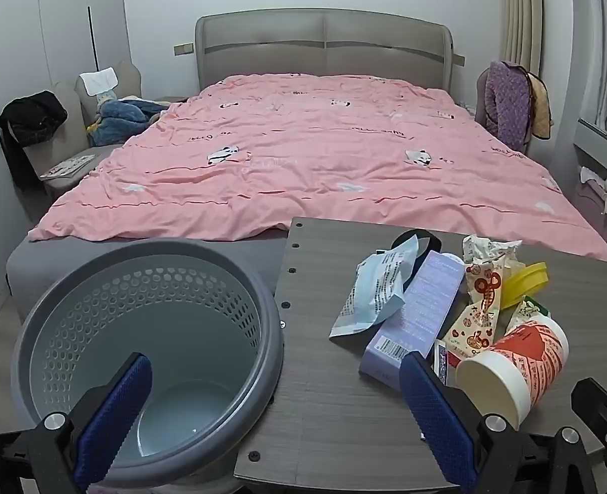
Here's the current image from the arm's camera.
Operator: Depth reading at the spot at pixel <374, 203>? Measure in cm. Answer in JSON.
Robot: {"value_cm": 62.7}
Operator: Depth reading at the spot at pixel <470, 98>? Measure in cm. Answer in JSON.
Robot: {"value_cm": 205.3}
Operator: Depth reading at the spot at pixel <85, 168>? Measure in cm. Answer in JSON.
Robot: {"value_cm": 106.5}
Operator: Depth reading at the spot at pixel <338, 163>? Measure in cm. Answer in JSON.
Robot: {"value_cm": 77.9}
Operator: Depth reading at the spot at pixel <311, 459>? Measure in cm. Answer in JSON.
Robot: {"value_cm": 17.5}
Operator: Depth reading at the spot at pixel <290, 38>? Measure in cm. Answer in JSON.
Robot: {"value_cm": 184.6}
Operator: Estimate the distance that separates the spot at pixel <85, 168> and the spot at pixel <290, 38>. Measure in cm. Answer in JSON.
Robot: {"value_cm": 163.0}
